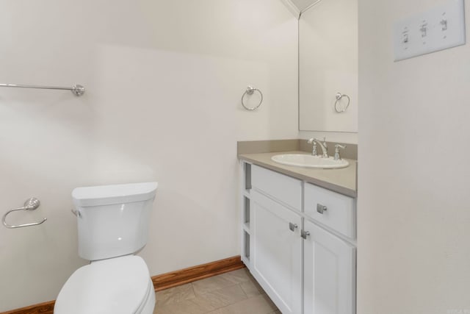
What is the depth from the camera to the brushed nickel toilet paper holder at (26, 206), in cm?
129.0
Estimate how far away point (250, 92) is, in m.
1.791
